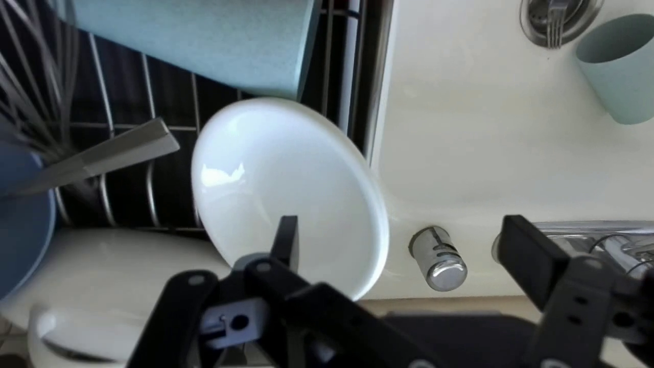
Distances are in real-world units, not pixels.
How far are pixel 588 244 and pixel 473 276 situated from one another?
12.8cm

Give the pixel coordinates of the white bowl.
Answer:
[285,179]

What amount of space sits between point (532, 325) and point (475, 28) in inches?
18.77

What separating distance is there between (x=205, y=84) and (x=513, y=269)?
22.9 centimetres

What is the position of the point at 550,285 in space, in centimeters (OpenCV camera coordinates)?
(7.5, 3.3, 12.6)

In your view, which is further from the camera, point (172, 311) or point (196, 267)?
point (196, 267)

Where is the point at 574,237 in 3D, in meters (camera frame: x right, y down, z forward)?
(0.275, 0.057, 0.419)

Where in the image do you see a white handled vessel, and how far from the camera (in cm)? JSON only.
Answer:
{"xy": [117, 285], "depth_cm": 25.1}

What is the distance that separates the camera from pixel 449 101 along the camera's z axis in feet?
1.689

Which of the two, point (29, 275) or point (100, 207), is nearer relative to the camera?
point (29, 275)

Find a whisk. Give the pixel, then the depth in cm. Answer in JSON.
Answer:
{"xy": [63, 96], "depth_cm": 26.0}

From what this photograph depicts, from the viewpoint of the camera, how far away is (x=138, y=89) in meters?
0.272

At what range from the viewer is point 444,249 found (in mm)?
372

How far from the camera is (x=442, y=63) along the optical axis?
0.492m

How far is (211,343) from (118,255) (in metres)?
0.202

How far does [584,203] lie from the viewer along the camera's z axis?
23.56 inches

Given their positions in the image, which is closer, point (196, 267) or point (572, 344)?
point (572, 344)

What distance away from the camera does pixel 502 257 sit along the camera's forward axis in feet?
0.523

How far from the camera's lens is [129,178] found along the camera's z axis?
279 mm

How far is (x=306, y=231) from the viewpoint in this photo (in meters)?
0.234
